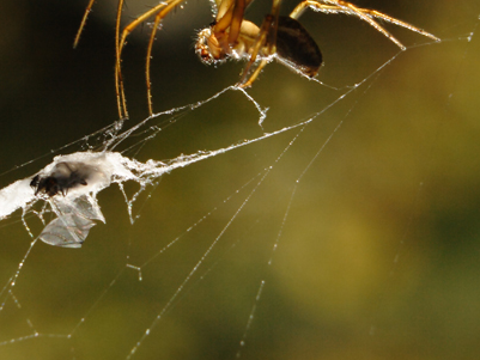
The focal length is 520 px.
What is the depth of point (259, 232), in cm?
4.2
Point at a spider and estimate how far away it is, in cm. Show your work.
Position in the image: (231, 14)
Edges: (91, 0), (436, 40)
Apparent size = √((436 - 91)² + (40 - 0)²) = 347 px
Real size ≈ 2.0 cm
Distance from the camera = focal length × real size / apparent size = 520 × 2.0 / 347 = 3.0 cm
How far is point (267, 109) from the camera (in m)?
0.042
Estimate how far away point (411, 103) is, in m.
0.040
